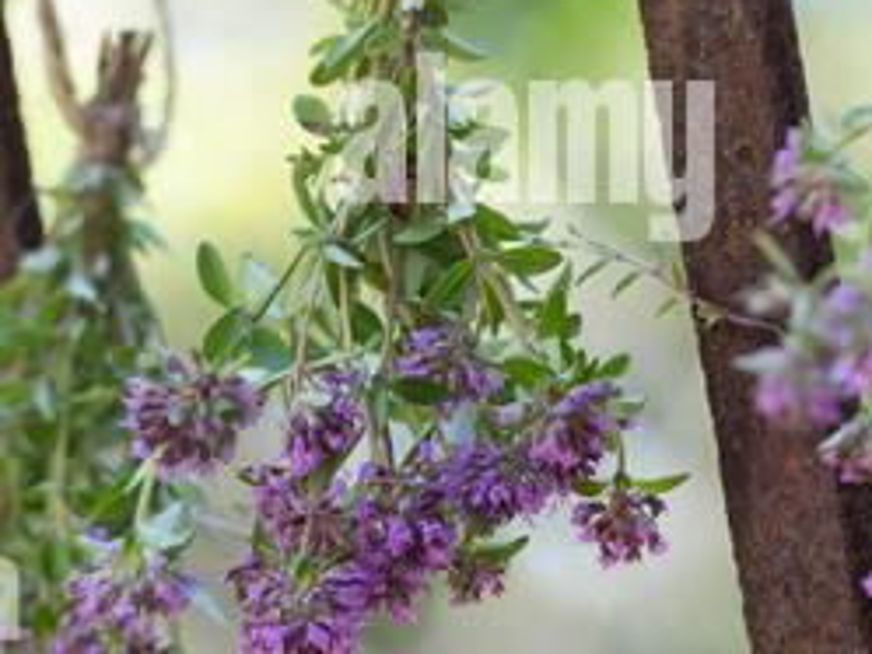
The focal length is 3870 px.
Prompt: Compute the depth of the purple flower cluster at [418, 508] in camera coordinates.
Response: 70.5 cm

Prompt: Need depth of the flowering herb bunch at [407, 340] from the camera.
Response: 72.8 cm

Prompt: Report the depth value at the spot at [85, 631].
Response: 74.3 cm

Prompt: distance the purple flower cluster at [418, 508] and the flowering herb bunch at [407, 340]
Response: 3.8 cm

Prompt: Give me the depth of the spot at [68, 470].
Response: 81.0 cm

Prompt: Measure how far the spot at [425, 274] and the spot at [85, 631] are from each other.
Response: 9.5 cm

